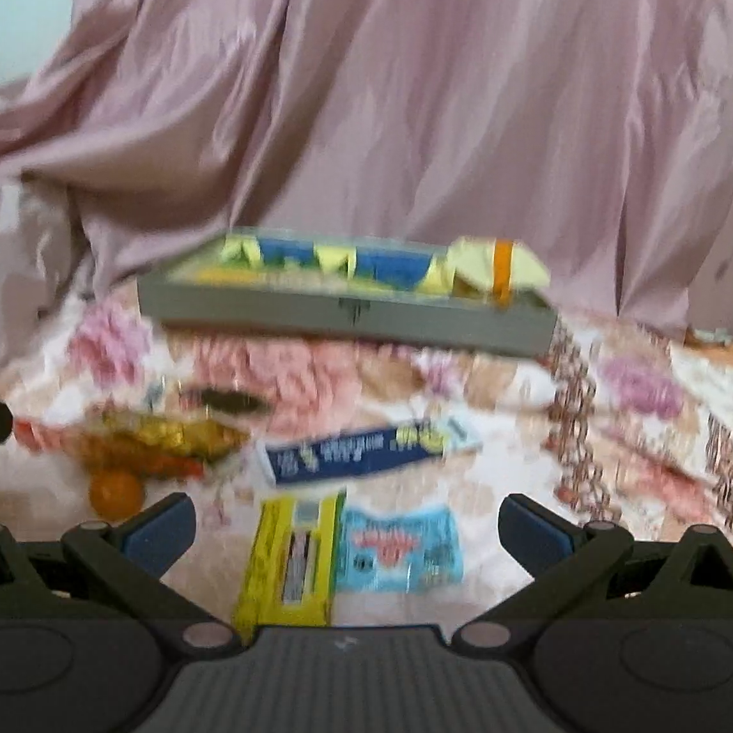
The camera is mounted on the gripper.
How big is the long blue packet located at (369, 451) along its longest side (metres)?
Approx. 0.166 metres
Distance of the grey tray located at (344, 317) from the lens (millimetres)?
Approx. 363 millimetres
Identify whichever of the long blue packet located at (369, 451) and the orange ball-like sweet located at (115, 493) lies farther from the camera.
The long blue packet
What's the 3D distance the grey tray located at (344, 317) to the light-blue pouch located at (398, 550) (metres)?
Approx. 0.180 metres
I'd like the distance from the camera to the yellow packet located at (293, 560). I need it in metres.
Approx. 0.254 metres
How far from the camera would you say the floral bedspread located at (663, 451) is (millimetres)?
Approx. 342 millimetres
